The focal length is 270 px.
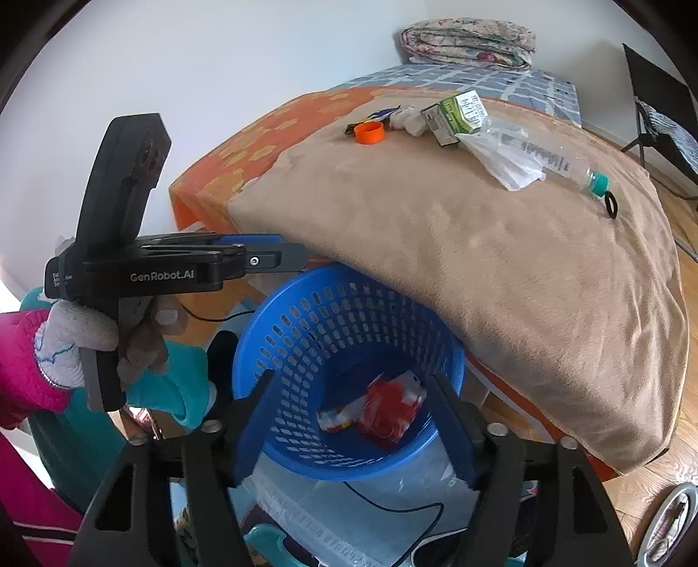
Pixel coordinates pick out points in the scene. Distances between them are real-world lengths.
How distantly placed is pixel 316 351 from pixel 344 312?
89 mm

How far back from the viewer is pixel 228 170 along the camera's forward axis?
1.697 ft

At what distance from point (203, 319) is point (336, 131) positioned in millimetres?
633

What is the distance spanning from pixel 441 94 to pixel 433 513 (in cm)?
84.8

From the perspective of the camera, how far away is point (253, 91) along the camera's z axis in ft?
2.293

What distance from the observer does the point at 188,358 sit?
0.402 meters

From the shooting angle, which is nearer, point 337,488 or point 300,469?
point 300,469

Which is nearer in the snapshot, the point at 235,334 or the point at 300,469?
the point at 300,469

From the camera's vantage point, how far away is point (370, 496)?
0.379m

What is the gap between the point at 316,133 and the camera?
0.448m

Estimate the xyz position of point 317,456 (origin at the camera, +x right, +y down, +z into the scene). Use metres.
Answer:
(-0.041, 0.180, 0.278)

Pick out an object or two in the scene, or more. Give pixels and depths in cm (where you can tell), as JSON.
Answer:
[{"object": "folded quilt", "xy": [469, 42]}, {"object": "green carton", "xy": [456, 114], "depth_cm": 28.2}, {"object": "blue perforated basket", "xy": [296, 322], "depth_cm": 37.5}, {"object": "beige blanket", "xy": [501, 261], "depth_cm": 21.3}, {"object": "clear plastic bottle", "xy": [549, 157]}, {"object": "orange cap", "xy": [369, 131], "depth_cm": 37.4}]

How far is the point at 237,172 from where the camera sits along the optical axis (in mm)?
482

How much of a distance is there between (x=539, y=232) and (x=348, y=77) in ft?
4.110

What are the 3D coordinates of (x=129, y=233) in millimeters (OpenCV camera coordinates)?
(-140, -44, 122)

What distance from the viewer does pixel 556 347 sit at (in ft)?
0.544

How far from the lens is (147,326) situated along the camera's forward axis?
14.7cm

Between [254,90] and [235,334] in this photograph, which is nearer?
[235,334]
